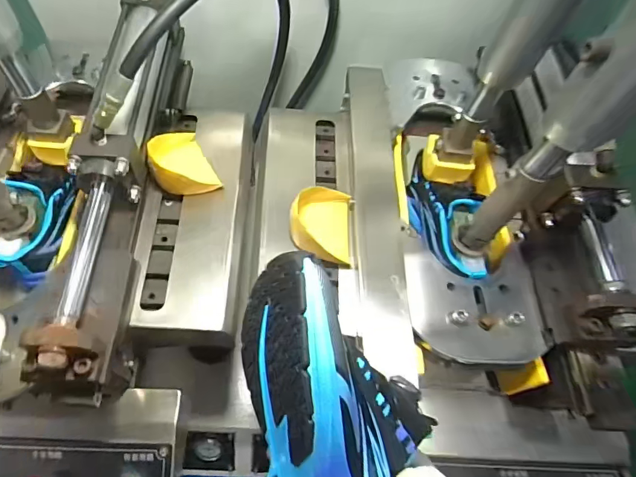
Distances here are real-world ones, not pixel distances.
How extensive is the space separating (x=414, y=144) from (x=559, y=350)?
0.349m

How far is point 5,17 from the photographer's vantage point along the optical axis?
42.1 centimetres

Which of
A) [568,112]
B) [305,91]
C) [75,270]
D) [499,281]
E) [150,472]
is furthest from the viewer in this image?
[305,91]

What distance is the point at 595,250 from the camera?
0.496 metres

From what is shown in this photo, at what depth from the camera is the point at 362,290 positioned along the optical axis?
524 mm

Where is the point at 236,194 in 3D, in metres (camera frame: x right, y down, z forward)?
(-0.117, -0.063, 0.589)

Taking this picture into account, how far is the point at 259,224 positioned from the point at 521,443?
0.433 m

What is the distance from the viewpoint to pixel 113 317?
0.441m

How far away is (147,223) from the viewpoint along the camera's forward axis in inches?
21.33

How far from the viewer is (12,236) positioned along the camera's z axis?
494 mm

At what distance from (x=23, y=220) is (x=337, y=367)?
1.482 ft

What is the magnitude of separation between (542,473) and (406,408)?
345mm

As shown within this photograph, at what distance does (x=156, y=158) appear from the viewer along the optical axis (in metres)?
0.539

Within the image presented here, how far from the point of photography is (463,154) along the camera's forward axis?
1.985 ft

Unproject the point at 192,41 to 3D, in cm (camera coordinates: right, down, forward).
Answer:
(-21.0, -32.9, 68.5)

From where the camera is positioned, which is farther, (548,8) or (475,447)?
(475,447)

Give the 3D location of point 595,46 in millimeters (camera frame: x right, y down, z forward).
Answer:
(186, -130, 301)

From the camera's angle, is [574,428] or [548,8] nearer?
[548,8]

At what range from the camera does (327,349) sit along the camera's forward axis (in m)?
0.251

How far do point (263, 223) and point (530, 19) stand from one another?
0.367m

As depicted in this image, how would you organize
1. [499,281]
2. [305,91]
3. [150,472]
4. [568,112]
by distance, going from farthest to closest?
[305,91], [499,281], [150,472], [568,112]

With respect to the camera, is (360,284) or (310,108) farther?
(310,108)

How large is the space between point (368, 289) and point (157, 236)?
0.929 feet
